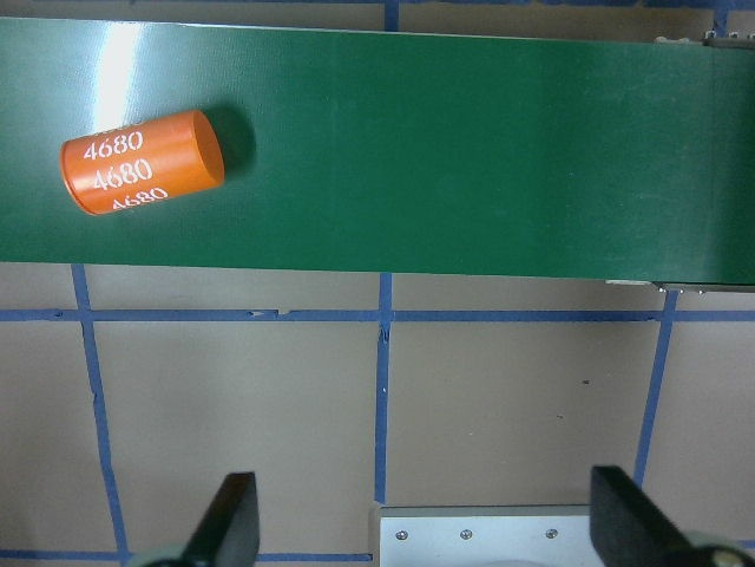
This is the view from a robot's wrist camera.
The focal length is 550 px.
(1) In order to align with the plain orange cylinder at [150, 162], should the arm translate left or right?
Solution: Left.
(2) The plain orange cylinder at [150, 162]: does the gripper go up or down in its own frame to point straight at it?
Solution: Up.
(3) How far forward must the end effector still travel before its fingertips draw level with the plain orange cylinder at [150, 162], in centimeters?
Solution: 16.5 cm.
